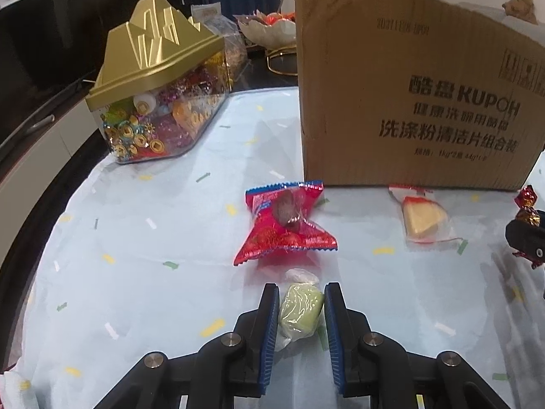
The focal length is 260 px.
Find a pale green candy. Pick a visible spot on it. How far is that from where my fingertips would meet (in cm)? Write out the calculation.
Where the fingertips would meet: pixel (300, 292), depth ≈ 13.1 cm
Pale green candy: pixel (303, 302), depth ≈ 11.6 cm
Ahead = object depth − fingertip depth = 11.6 − 13.1 = -1.5 cm
Right of the fingertips ≈ 0.1 cm
Down from the fingertips ≈ 0.1 cm
Total distance = √(ahead² + right² + down²) = √((-1.5)² + 0.1² + 0.1²) = 1.5 cm
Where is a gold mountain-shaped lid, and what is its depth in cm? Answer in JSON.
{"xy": [156, 47], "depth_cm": 18.1}
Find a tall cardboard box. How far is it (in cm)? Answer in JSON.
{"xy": [417, 88], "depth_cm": 13.6}
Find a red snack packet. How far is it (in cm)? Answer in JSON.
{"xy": [282, 208], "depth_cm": 15.7}
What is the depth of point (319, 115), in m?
0.15
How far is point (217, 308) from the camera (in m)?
0.14
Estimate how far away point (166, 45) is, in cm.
18.9
